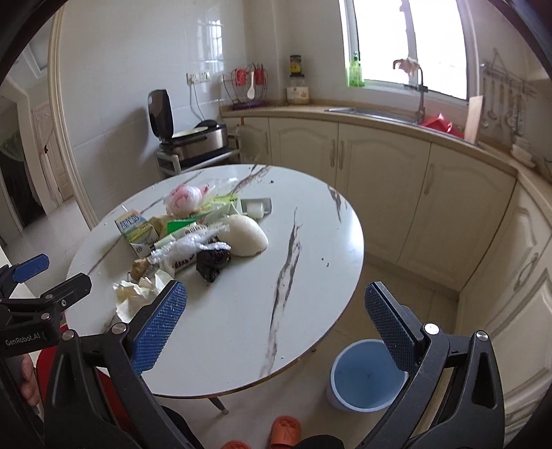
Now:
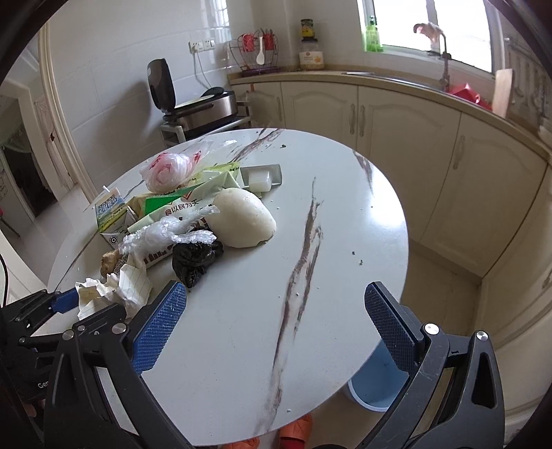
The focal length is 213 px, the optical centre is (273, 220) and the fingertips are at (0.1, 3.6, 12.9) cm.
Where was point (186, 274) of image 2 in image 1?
[210, 273]
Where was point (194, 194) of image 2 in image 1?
[206, 219]
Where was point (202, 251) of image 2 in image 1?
[223, 255]
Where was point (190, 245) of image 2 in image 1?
[215, 251]
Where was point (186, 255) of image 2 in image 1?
[210, 259]
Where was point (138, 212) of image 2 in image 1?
[159, 230]
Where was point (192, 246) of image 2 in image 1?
[215, 252]
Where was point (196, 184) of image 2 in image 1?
[207, 212]
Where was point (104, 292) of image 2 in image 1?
[140, 291]
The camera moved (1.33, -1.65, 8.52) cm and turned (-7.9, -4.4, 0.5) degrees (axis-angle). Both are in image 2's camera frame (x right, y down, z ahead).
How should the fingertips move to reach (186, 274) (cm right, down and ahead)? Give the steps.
Same point in image 1: (210, 273)
Lens distortion: too large to triangulate
Estimated depth ≈ 16.4 cm
Right of the camera ≈ -7.3 cm
Down from the camera ≈ 4.5 cm
Offset = (right, down, depth) - fingertips = (-7.3, 4.5, 16.4) - (0.1, 3.6, 12.9) = (-7.4, 0.9, 3.5) cm
Between the fingers? no
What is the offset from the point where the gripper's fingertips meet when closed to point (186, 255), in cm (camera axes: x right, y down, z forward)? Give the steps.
Same point in image 1: (210, 259)
Lens distortion: small
Without the rotation = (210, 259) rotated by (7.9, 4.4, -0.5) degrees = (228, 229)
Shift in x = 228 - 186 = 42 px
Pixels from centre = 228 - 273 = -45 px
Depth = (focal length × move right - pixels from centre × move ahead) / shift = (213 × 1.33 - (-45) × 8.52) / 42 = (283.29 - (-383.4)) / 42 = 666.69 / 42 = 15.9 cm
Right of the camera ≈ -7.0 cm
Down from the camera ≈ 2.8 cm
Offset = (right, down, depth) - fingertips = (-7.0, 2.8, 15.9) - (0.1, 3.6, 12.9) = (-7.1, -0.8, 3.0) cm
Between the fingers? no
